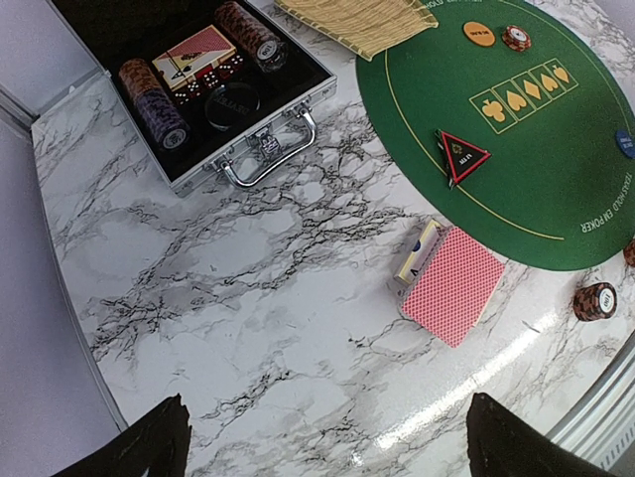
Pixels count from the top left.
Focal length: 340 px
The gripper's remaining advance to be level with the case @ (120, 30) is 0.300 meters.
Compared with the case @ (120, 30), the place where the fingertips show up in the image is lower.
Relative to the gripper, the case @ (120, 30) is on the left.
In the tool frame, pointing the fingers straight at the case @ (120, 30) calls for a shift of 0.238 meters left and 0.195 meters up.
